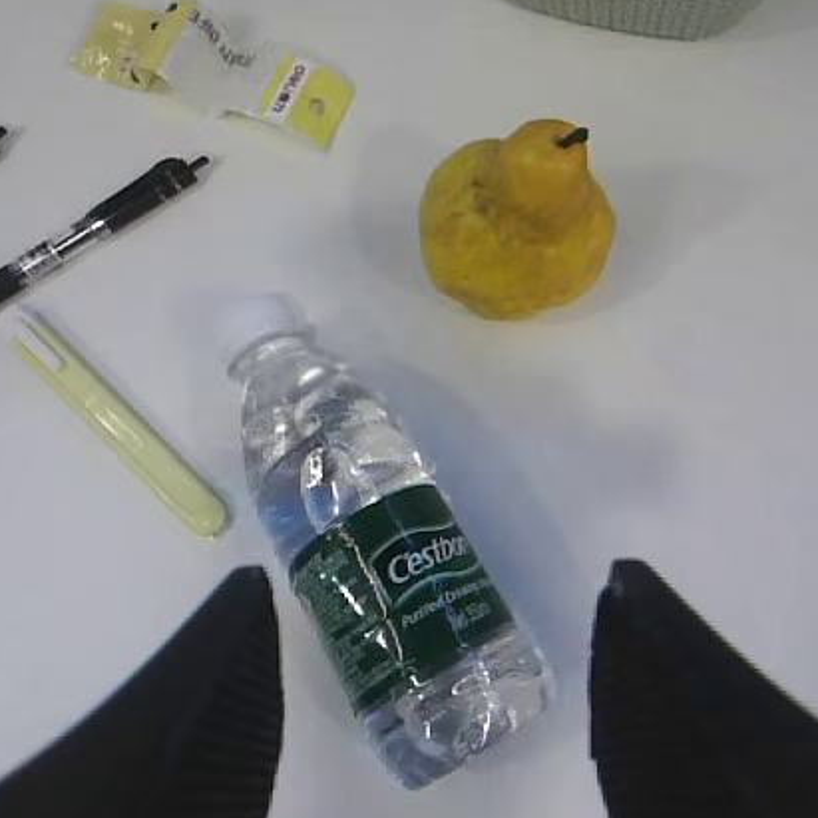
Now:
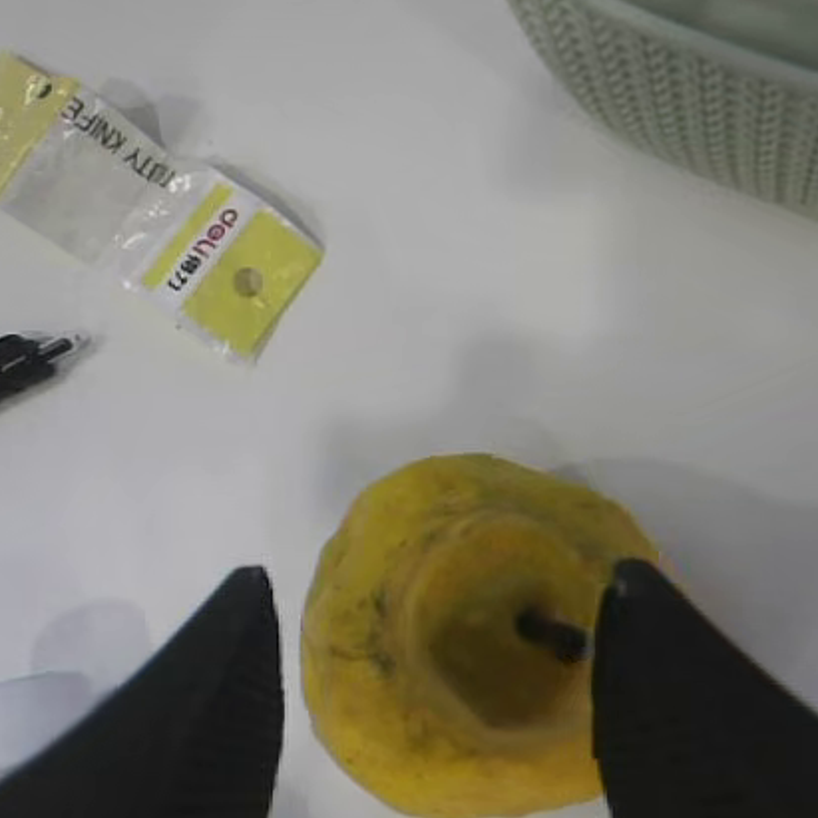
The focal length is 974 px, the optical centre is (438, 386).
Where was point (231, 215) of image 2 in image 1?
[301, 69]
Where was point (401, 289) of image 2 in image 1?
[408, 101]
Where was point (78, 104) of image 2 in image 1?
[196, 12]
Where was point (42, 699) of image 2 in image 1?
[276, 307]
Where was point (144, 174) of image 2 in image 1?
[228, 60]
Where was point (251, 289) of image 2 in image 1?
[320, 110]
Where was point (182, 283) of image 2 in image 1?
[281, 108]
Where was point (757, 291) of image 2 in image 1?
[603, 73]
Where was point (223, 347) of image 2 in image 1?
[311, 141]
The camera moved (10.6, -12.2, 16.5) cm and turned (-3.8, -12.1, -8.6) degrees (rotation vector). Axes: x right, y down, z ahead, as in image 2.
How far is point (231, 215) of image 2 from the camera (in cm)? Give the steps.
In image 1: (301, 69)
Lens distortion: small
With the camera's turn undone = (301, 69) rotated by (3.8, 12.1, 8.6) degrees = (561, -5)
Disparity in x = 561 - 231 = 330 px
Pixels from centre = 561 - 438 = 123 px
Depth = (focal length * move right - pixels from centre * move ahead) / disparity = (974 * 10.6 - 123 * 16.5) / 330 = (10324.4 - 2029.5) / 330 = 8294.9 / 330 = 25.1 cm
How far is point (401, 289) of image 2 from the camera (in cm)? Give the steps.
In image 1: (408, 101)
Lens distortion: small
With the camera's turn undone = (408, 101) rotated by (3.8, 12.1, 8.6) degrees = (667, 37)
Disparity in x = 667 - 401 = 266 px
Pixels from centre = 667 - 438 = 229 px
Depth = (focal length * move right - pixels from centre * move ahead) / disparity = (974 * 10.6 - 229 * 16.5) / 266 = (10324.4 - 3778.5) / 266 = 6545.9 / 266 = 24.6 cm
